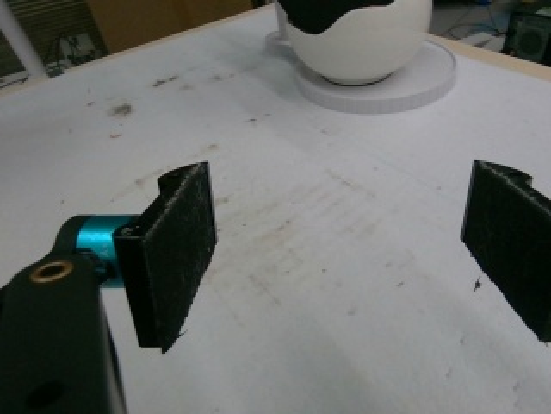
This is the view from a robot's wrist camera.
Order point <248, 371> and point <142, 176> by distance to the camera: which is closest? Reply in plain English.
Point <248, 371>.
Give the pixel coordinates of a white ball-shaped shell.
<359, 40>
Determine whether point <302, 221> is positioned at a distance of less than 52 cm from the camera. Return a boolean.
True
Find the stained white mat. Give the pixel, then the depth in cm.
<307, 285>, 21.4 cm
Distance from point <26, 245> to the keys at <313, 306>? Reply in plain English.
No keys in view, so I can't say.
